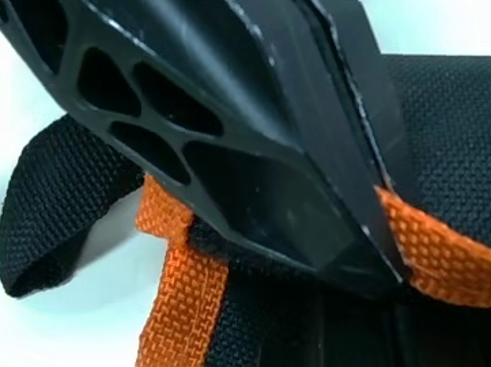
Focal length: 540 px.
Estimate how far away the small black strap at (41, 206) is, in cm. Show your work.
Real span ≈ 1.7 cm
Endpoints: (10, 182), (85, 240)
Span in pixels = √((85 − 10)² + (240 − 182)²) = 95 px
Distance from the camera = focal length × real span ÷ span in pixels = 540 × 1.7 ÷ 95 = 9.7 cm
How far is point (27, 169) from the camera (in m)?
0.094
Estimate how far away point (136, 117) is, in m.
0.061
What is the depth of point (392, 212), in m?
0.063
